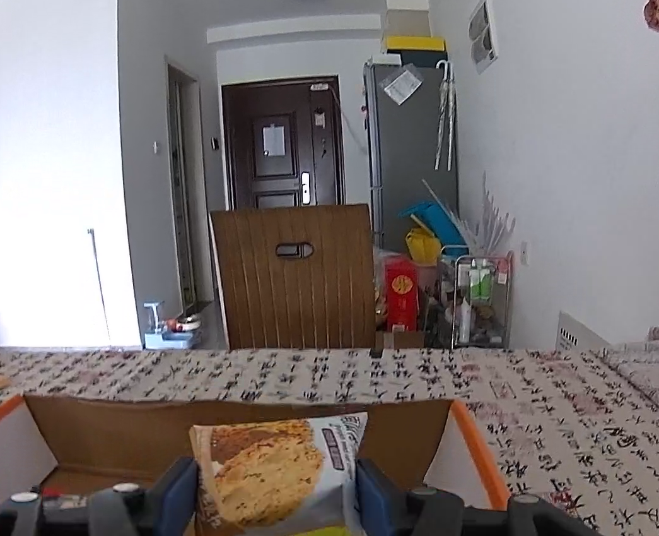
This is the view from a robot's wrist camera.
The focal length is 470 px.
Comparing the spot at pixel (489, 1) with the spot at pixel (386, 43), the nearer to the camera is the spot at pixel (489, 1).
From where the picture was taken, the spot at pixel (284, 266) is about 1.11 m away.
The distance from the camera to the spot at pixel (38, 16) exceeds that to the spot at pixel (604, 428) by 1.96 m.
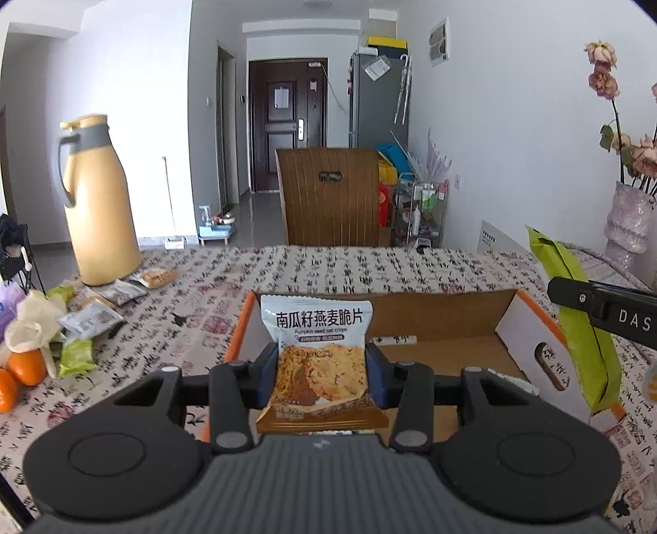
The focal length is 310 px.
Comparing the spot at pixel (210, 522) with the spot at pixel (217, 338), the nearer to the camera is the spot at pixel (210, 522).
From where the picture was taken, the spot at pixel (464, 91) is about 1.45 m away.
